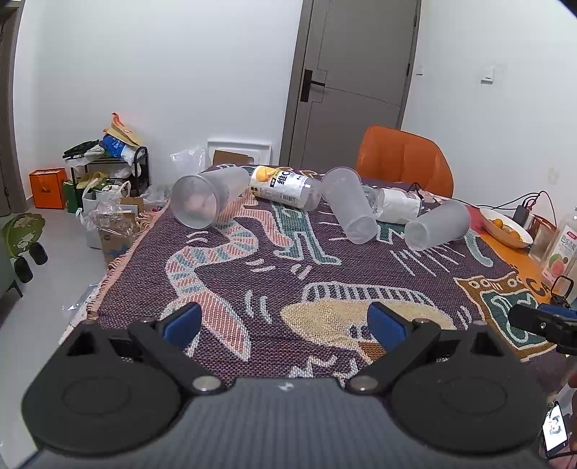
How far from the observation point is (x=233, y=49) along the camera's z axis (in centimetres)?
139.6

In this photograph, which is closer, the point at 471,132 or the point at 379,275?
the point at 379,275

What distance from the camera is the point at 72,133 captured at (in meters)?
1.48

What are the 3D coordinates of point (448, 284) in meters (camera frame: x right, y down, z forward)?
(0.248, 0.065, 0.353)

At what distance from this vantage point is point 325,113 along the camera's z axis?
167.5 cm

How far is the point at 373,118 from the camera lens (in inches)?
67.27

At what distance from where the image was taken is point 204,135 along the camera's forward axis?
1695 mm

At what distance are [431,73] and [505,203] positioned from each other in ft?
3.32

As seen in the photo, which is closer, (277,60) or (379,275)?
(379,275)

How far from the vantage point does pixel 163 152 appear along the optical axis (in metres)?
1.72

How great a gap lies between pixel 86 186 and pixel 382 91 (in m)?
2.16

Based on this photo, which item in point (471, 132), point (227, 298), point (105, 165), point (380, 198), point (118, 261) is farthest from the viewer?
point (105, 165)

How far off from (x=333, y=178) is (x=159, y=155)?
5.498ft

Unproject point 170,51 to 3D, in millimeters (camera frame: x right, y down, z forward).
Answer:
(-771, -1265, 1336)

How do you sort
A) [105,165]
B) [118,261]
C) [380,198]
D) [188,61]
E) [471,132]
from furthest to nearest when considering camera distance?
[105,165] → [188,61] → [471,132] → [380,198] → [118,261]

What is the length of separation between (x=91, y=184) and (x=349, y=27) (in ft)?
6.71

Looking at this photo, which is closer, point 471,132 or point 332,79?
point 471,132

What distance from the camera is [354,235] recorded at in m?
0.41

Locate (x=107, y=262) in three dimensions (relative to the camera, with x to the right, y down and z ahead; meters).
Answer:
(-0.940, 0.108, 1.185)

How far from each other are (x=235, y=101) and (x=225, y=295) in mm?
1670

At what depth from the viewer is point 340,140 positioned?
5.847 ft

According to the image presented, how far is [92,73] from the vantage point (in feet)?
4.17

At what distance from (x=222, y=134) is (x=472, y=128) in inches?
60.90
